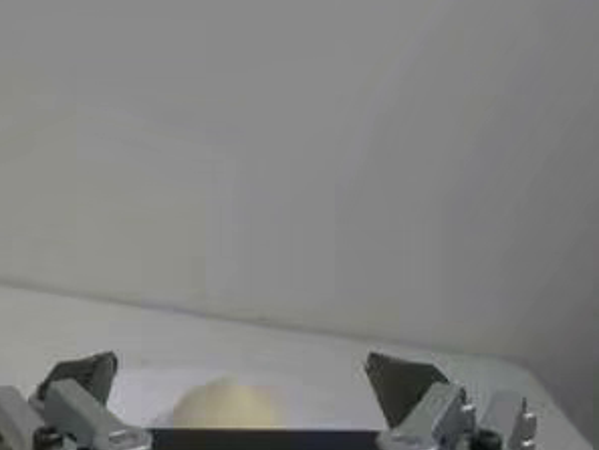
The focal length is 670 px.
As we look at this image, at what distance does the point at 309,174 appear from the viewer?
24.98 inches

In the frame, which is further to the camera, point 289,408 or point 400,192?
point 400,192

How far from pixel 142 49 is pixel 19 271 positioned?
0.259 metres

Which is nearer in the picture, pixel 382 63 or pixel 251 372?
pixel 251 372

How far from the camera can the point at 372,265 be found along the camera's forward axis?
65.5 centimetres

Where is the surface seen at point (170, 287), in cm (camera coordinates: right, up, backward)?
(-13.1, -6.3, -66.4)

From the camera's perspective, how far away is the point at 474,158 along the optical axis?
63.0 cm

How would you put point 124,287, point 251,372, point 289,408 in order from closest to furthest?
1. point 289,408
2. point 251,372
3. point 124,287

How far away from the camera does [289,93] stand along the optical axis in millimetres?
618

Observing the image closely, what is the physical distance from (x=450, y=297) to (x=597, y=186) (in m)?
0.163

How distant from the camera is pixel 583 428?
694 millimetres

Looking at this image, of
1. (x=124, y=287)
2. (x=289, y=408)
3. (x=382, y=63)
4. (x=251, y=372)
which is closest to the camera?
(x=289, y=408)

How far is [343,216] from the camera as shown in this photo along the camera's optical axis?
0.644 metres

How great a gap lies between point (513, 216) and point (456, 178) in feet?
0.207

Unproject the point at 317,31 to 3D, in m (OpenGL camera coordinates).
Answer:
(0.014, 0.174, -0.605)

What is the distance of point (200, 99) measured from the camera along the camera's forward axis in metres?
0.619

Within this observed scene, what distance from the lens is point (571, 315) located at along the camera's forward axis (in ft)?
2.182

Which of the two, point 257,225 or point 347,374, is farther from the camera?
point 257,225

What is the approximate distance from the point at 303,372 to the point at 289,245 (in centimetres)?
12.8

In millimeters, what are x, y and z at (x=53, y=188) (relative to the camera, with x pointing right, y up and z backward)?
(-245, 36, -639)

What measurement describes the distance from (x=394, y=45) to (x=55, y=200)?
355mm

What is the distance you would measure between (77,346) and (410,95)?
0.367 m

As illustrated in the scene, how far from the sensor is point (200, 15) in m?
0.603
